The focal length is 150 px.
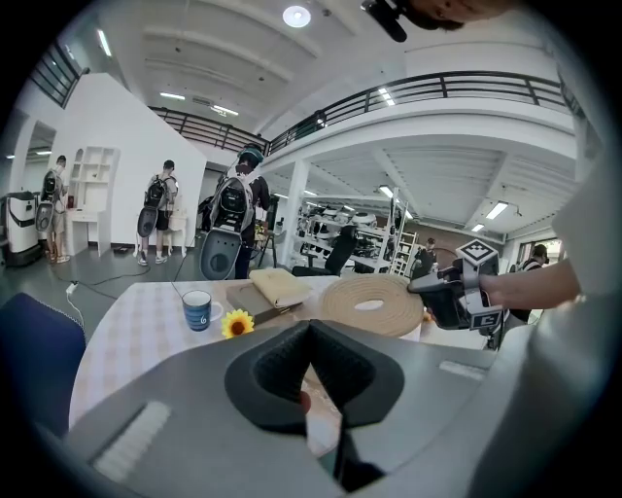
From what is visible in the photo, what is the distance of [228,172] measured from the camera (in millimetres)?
1073

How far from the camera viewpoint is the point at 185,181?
89.23 inches

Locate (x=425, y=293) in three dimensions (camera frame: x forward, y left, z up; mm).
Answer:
(251, -234, -92)

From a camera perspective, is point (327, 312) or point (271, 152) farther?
point (271, 152)

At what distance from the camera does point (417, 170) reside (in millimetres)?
2456

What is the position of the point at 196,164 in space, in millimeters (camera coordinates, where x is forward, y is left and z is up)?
(2310, 2331, 1707)

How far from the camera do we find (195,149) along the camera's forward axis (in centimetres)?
219.1

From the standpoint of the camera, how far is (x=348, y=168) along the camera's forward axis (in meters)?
3.402

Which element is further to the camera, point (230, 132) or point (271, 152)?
point (271, 152)

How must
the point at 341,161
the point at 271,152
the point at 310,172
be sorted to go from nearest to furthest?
1. the point at 341,161
2. the point at 310,172
3. the point at 271,152

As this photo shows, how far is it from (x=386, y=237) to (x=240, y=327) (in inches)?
68.56

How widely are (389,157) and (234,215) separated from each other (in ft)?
9.377

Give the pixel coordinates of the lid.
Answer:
(374, 305)

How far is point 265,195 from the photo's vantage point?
1.331 metres

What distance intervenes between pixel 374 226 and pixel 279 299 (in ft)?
6.693

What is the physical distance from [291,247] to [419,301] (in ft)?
9.947

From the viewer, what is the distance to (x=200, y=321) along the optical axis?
30.4 centimetres

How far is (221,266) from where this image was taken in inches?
46.03
